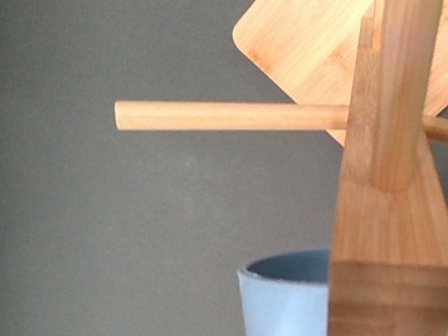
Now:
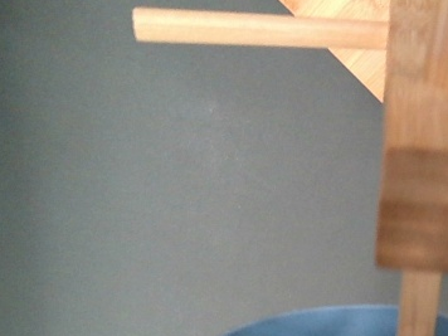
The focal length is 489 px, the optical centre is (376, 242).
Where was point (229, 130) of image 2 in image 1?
[206, 182]
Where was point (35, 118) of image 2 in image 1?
[14, 173]
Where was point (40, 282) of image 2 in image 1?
[13, 333]
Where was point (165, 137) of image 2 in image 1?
[143, 190]
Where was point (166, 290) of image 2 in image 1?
out of view
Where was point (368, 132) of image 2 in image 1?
hidden
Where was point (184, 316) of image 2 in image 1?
out of view
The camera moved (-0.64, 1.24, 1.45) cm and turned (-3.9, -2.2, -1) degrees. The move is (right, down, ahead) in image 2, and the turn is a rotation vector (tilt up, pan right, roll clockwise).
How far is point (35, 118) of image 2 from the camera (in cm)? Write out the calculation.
In image 1: (14, 173)
Lens distortion: too large to triangulate
Estimated depth ≈ 43.9 cm
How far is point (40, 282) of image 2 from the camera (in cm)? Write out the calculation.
In image 1: (13, 333)
Lens distortion: too large to triangulate
Estimated depth ≈ 55.7 cm
